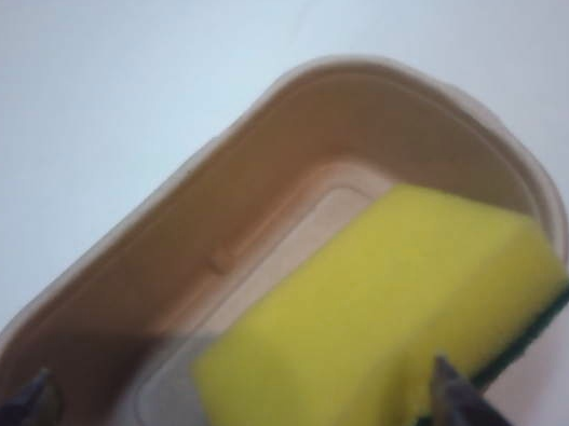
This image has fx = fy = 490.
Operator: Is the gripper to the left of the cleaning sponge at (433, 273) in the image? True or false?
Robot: true
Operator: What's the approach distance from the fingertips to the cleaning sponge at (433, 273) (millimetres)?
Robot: That'd be 45 millimetres.
